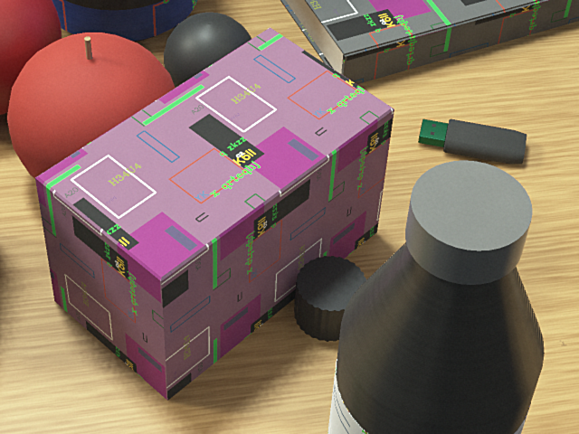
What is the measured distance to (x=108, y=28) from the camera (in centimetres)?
60.9

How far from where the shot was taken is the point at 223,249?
1.488 ft

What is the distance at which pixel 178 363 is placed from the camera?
1.565 ft

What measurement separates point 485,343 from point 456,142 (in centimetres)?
26.0

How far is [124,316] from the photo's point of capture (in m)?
0.473

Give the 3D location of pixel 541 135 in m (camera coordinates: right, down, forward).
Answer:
(0.117, -0.038, 0.594)

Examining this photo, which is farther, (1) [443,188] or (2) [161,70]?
(2) [161,70]

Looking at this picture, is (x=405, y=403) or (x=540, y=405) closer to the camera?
(x=405, y=403)

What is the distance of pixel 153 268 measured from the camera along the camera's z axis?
0.436 metres

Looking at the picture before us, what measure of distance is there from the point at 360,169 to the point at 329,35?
128 mm

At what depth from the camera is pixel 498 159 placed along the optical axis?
576 millimetres

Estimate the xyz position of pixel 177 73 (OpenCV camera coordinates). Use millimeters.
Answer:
(-50, -64, 573)

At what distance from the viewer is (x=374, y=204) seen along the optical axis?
0.531 meters

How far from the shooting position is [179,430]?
18.88 inches

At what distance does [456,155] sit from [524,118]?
0.141ft

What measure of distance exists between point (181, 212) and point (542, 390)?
0.525 ft

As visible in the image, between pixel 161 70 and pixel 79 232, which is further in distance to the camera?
pixel 161 70
